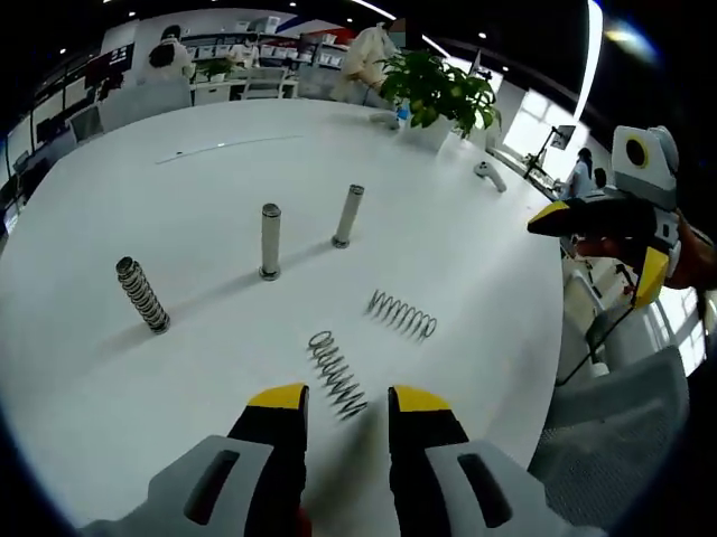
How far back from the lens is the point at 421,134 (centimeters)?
59.9cm

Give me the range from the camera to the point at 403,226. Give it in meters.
0.268m

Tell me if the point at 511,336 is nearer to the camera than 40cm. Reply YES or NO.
YES

